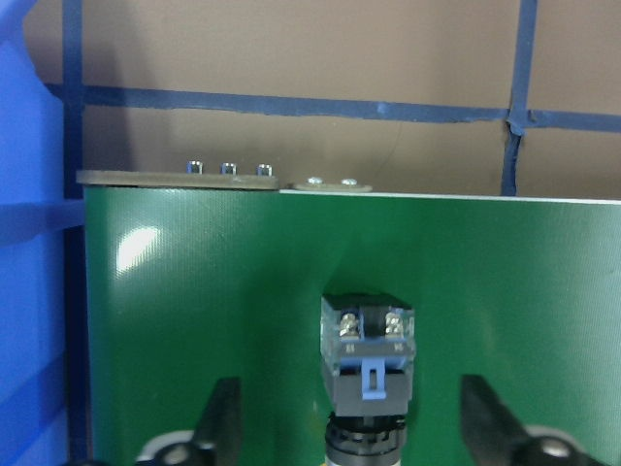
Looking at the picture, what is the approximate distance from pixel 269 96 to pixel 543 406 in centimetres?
21.1

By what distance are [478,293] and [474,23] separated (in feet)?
0.523

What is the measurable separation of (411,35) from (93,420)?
26.0 centimetres

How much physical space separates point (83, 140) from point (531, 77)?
0.257 m

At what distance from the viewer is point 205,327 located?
0.199 m

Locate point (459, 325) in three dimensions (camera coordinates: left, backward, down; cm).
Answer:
(-6.4, -20.7, 4.2)

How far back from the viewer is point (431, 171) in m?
0.268

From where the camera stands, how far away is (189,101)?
0.251 metres

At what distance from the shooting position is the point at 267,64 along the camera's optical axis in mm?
251

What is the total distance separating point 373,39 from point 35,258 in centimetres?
20.7

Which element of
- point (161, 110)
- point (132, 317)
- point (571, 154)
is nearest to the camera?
point (132, 317)

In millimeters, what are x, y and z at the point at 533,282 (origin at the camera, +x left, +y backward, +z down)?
(-98, -206, 22)

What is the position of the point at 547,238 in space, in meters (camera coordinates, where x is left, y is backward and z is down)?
(-0.104, -0.204, 0.002)

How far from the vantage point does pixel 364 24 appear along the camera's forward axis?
0.257m

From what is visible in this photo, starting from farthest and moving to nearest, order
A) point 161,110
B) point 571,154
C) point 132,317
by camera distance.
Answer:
point 571,154
point 161,110
point 132,317

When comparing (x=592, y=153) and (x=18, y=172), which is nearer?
(x=18, y=172)

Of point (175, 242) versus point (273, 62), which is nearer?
point (175, 242)

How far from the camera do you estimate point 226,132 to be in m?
0.255

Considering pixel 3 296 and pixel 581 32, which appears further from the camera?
pixel 581 32

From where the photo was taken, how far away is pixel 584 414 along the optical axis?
213 millimetres

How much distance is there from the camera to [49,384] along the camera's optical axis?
21.7 centimetres

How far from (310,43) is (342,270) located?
0.445 ft

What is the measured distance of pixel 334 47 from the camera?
0.256m
